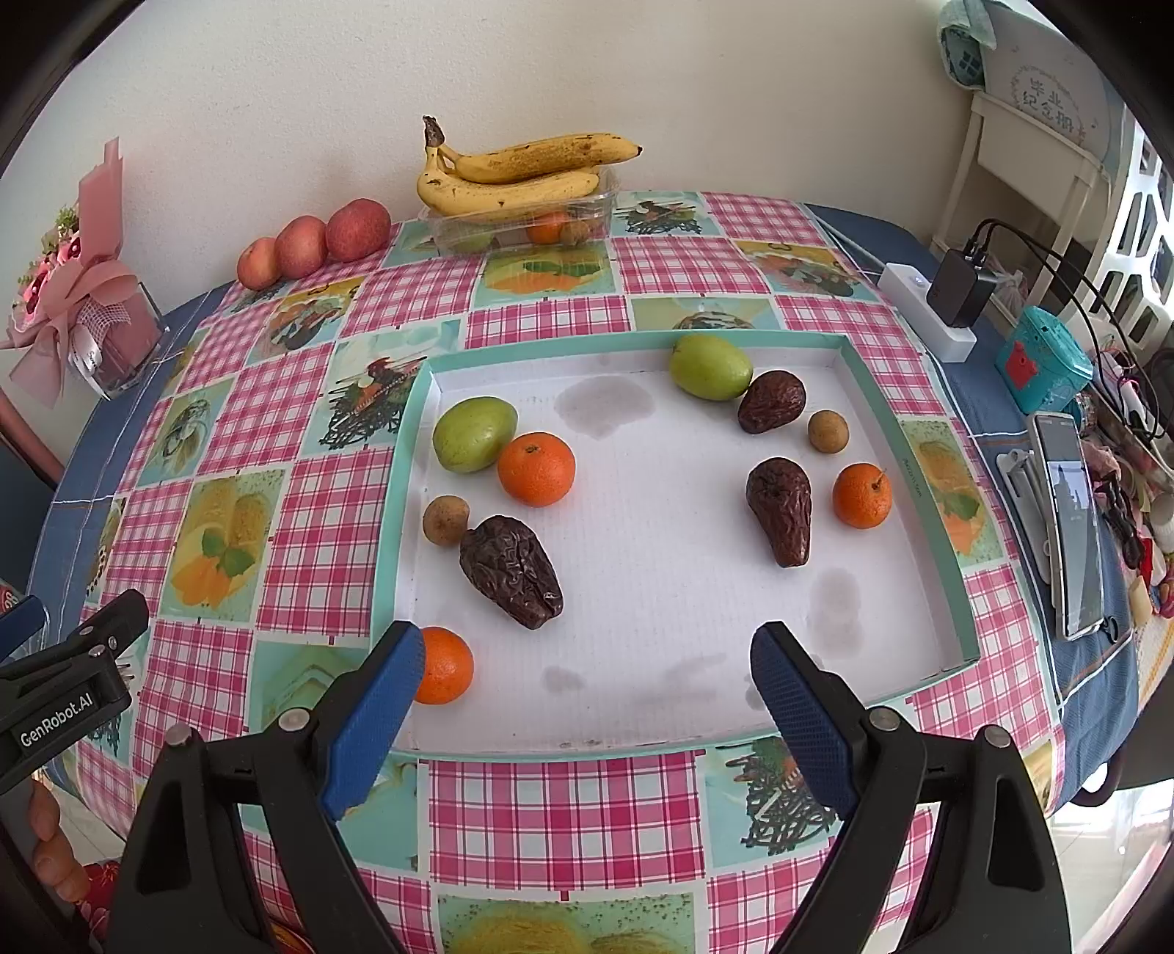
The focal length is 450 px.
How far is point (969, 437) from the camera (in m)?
0.25
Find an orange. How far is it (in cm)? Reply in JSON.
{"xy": [536, 465], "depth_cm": 21.6}
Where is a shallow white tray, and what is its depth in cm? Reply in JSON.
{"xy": [658, 551], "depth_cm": 22.4}
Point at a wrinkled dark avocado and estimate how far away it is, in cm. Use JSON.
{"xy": [503, 558], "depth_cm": 19.3}
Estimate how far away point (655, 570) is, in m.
0.22
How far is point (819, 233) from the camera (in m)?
0.40
